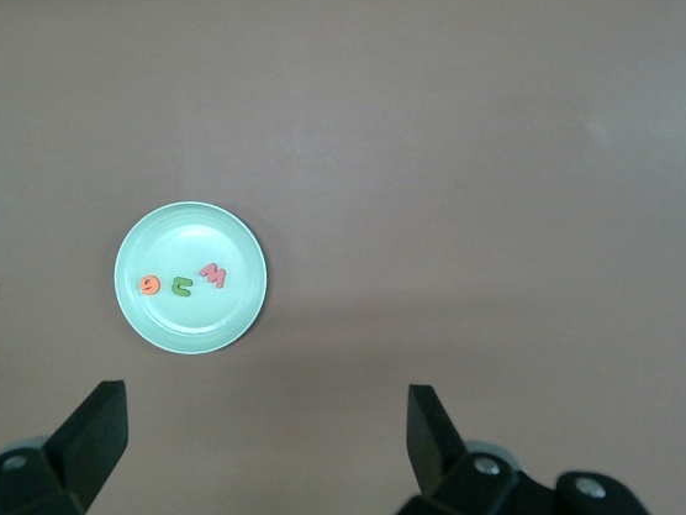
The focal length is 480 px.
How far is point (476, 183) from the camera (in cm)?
63.6
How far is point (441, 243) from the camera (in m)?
0.638
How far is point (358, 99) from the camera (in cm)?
63.9
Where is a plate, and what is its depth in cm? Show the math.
Position in the image: (191, 267)
Edge pixels: (115, 277), (267, 277)
Size in the image = 267 - 115 = 152 px
Physical size ~ 20.0 cm
Distance from the camera = focal length * physical size / size in the image = 480 * 20.0 / 152 = 63.2 cm
